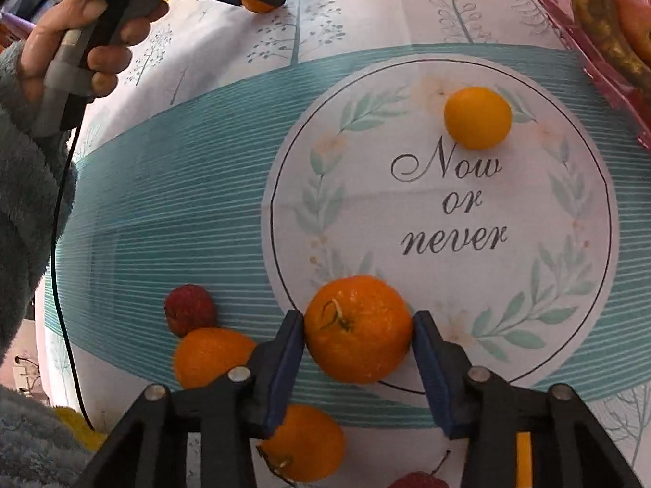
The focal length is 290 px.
Between the apple @ [189, 308] and the small orange @ [357, 325], the lens is nearest to the small orange.
The camera sees the yellow fruit @ [478, 117] at a depth of 120 millimetres.
The physical width of the small orange @ [357, 325] comes out to 42 millimetres.
